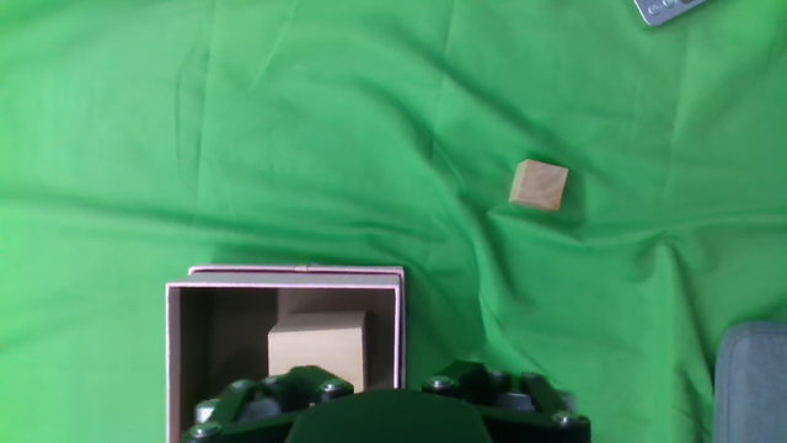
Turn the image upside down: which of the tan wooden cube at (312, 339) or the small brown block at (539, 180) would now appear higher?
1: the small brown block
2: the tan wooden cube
2
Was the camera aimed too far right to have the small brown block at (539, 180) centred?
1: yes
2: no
2
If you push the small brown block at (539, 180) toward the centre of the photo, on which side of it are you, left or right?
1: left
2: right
2
